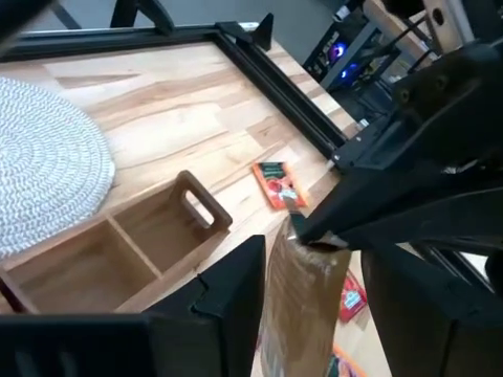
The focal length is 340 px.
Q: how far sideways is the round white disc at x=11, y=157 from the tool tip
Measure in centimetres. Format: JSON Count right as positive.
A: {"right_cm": -25.3}
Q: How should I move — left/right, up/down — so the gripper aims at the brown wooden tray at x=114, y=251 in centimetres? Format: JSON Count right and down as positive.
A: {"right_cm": -15.7, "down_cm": 9.3}
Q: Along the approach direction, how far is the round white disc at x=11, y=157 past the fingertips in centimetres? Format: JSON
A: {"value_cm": 19.1}
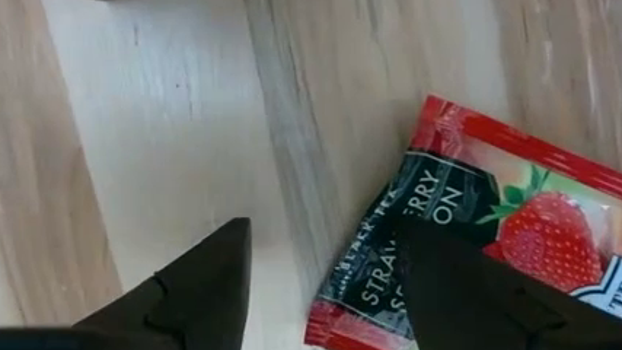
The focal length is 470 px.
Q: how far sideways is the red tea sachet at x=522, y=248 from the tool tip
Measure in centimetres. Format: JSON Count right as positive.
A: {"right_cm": 4.3}
